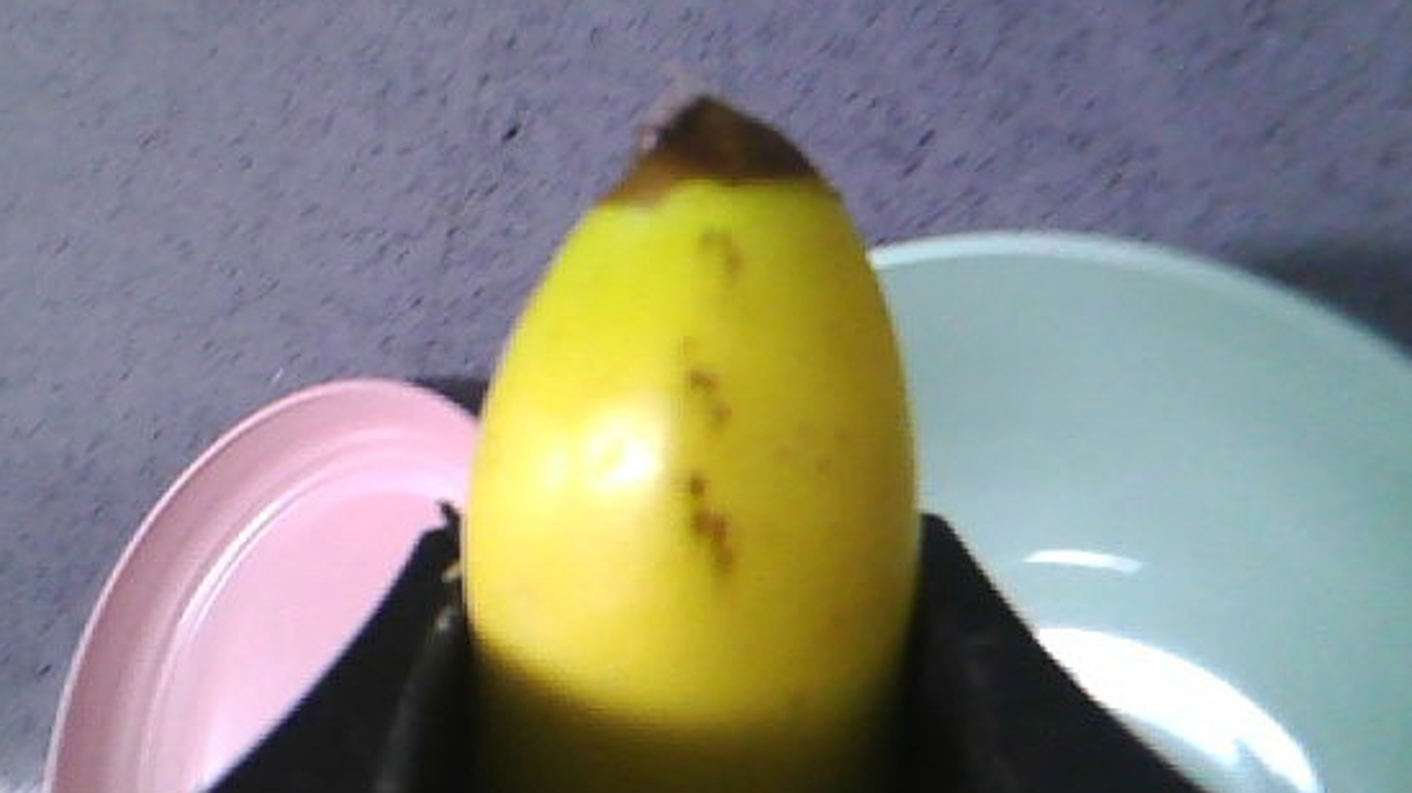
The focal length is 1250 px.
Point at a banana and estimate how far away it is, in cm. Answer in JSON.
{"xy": [694, 519], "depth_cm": 8.0}
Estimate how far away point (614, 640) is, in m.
0.081
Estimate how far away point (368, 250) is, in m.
0.451
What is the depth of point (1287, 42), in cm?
29.7
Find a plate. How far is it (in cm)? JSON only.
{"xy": [278, 540], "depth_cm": 41.1}
